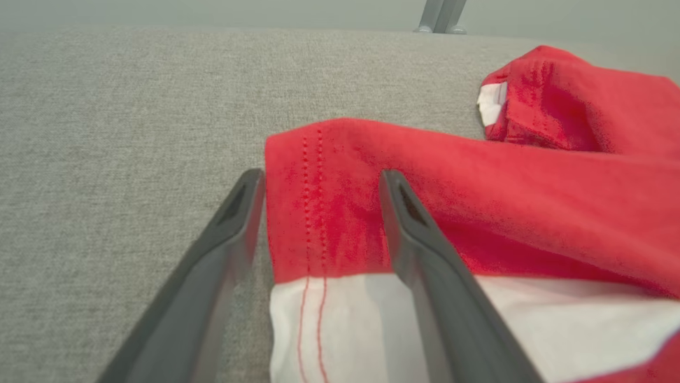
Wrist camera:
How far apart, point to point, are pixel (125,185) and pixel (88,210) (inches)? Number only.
0.6

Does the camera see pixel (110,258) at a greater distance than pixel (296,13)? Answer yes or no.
No

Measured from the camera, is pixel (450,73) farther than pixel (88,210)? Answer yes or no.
Yes

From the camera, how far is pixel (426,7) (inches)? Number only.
21.4

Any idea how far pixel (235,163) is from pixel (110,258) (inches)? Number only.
2.4

